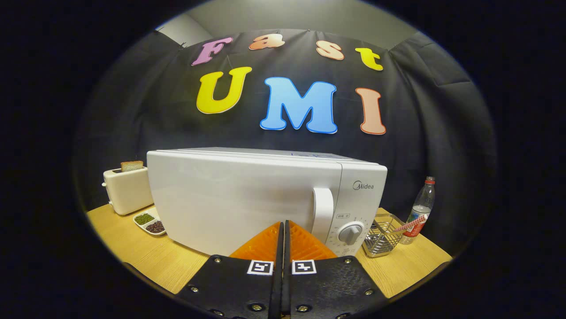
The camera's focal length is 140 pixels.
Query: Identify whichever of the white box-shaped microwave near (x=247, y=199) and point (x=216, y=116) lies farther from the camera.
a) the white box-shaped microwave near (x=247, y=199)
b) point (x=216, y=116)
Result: b) point (x=216, y=116)
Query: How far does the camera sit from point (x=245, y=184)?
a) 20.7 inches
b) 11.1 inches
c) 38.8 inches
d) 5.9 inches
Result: d) 5.9 inches
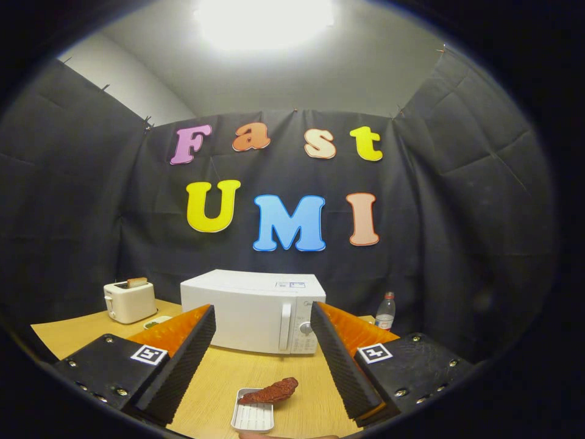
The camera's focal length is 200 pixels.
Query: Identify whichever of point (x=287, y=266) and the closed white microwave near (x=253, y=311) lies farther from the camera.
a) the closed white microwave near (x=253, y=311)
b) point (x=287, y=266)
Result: b) point (x=287, y=266)
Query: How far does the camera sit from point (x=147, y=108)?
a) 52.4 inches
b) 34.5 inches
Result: a) 52.4 inches
